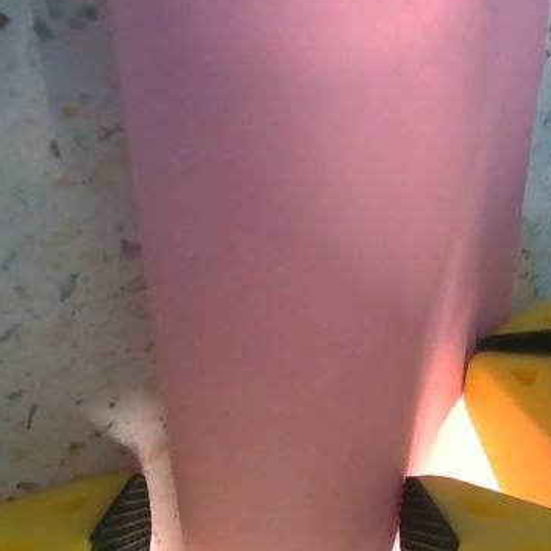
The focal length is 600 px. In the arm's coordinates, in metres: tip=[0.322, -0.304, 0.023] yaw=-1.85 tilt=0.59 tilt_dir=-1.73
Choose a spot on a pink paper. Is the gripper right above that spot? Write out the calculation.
Pink paper: pixel (329, 74)
Where the gripper would land: (274, 502)
Offset right in the picture ~ 0.006 m
Offset up in the picture ~ 0.063 m
Picture right, in the arm's axes = (cos(yaw), sin(yaw)) = (cos(-1.85), sin(-1.85)) = (-0.276, -0.961)
Picture up, in the arm's axes = (-sin(yaw), cos(yaw)) = (0.961, -0.276)
Move = offset right * picture right + offset up * picture up = 0.006 * (-0.276, -0.961) + 0.063 * (0.961, -0.276) = (0.059, -0.023) m
Goal = tip + move = (0.322, -0.304) + (0.059, -0.023) = (0.381, -0.327) m
Distance to move = sqrt(0.059**2 + (-0.023)**2) = 0.063 m
Lined up (within 0.02 m)? 0.063 >= 0.02, so no
